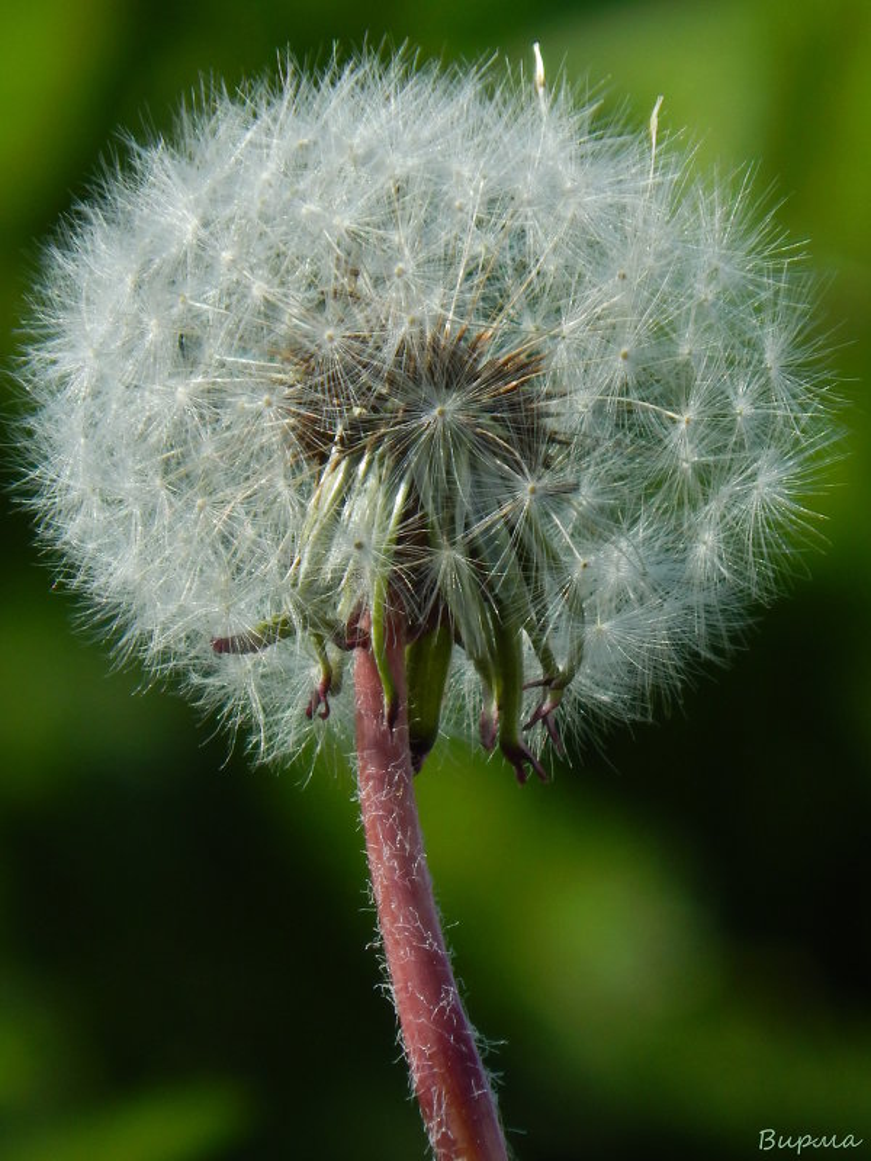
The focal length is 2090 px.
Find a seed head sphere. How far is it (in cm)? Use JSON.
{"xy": [420, 402], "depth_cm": 11.2}
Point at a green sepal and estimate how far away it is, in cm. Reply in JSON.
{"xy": [426, 688], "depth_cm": 11.0}
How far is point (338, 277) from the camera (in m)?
0.115
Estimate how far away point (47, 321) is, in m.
0.131
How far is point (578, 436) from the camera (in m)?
0.116
